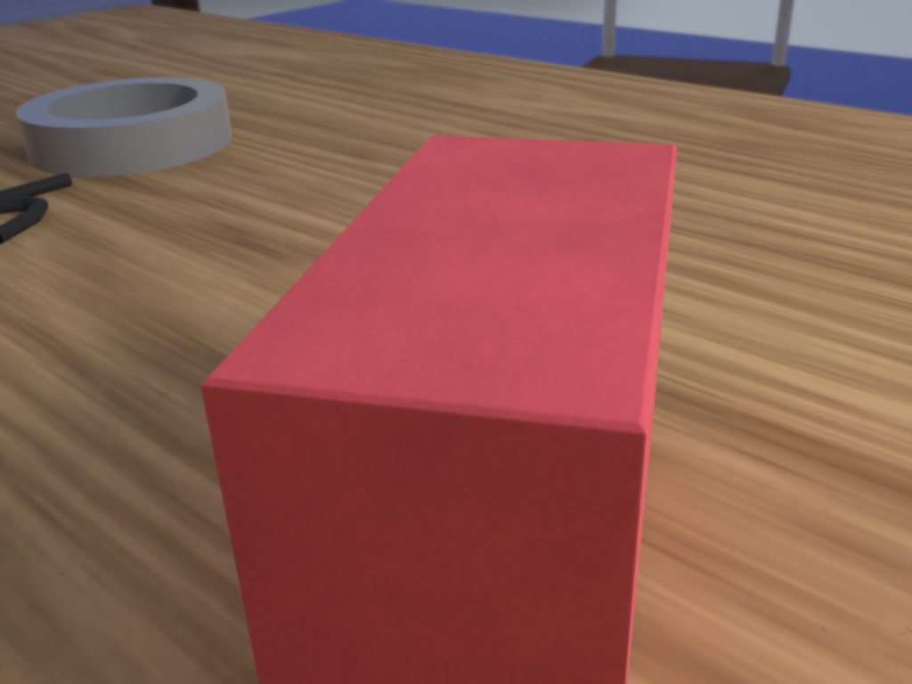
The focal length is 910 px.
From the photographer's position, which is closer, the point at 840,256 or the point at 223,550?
the point at 223,550

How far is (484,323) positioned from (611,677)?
50mm

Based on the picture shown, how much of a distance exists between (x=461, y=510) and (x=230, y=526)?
34mm

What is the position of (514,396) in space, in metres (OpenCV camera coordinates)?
(0.007, 0.007, 0.108)

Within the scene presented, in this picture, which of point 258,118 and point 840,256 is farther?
point 258,118

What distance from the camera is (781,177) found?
0.407m

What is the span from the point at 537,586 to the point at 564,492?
0.053ft

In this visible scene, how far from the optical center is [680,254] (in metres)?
0.336

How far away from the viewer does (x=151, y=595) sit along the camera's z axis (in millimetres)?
190

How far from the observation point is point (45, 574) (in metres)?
0.197

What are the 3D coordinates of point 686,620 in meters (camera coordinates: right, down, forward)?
(0.046, 0.055, 0.180)

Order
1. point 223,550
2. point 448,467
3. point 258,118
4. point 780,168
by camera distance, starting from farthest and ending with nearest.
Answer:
point 258,118, point 780,168, point 223,550, point 448,467

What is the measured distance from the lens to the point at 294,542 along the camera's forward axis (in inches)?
4.86

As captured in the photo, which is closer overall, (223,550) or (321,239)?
(223,550)

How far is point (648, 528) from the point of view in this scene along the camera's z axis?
20.4 cm

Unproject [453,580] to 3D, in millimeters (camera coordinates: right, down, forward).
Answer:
(0, 31, 120)

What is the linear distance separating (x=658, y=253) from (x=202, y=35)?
0.717 metres

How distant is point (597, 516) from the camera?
10.9 cm

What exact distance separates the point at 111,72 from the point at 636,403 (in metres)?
0.638

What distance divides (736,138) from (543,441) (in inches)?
15.63

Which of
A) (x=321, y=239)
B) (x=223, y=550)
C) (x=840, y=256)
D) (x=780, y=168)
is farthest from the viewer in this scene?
(x=780, y=168)

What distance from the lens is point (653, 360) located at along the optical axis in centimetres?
11.6

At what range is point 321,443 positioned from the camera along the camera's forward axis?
0.114 metres
